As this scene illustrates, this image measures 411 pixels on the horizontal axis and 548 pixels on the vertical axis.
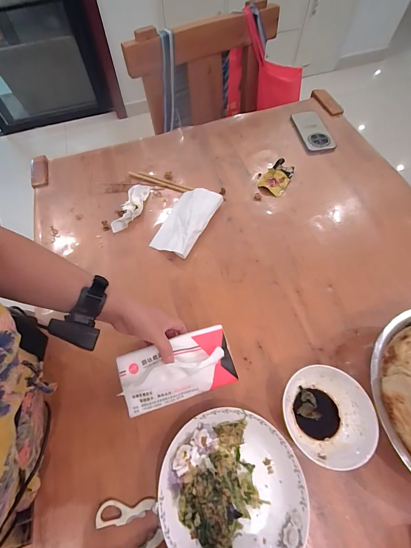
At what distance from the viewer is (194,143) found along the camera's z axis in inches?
29.39

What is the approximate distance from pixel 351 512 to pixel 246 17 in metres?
1.134

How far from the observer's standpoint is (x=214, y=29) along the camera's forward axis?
762 millimetres

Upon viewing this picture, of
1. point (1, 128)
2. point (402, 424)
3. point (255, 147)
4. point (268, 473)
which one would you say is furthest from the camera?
point (1, 128)

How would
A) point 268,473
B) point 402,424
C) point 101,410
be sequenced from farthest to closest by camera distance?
point 101,410, point 268,473, point 402,424

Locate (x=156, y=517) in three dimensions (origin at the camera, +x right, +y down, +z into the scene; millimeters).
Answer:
(-72, 341, 425)

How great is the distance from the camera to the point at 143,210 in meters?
0.650

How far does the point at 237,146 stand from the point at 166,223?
30.5cm

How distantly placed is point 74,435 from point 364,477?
1.474 ft

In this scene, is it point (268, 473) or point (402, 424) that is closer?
point (402, 424)

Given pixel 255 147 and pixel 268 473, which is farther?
pixel 255 147

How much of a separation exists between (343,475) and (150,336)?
0.350 m

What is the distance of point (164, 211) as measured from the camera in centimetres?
65.6

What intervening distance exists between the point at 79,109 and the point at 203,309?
1.881m

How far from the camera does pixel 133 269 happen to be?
580 millimetres

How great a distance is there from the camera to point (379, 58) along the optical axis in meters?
2.033

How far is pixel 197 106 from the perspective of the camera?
37.80 inches

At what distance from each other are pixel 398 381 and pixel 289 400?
153mm

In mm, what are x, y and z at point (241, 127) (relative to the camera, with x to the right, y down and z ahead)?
(98, -415, 754)

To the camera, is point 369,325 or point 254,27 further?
point 254,27

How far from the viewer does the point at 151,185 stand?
0.674m

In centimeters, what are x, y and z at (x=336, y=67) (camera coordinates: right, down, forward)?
(97.5, -155.6, 202.5)

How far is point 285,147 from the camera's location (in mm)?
724
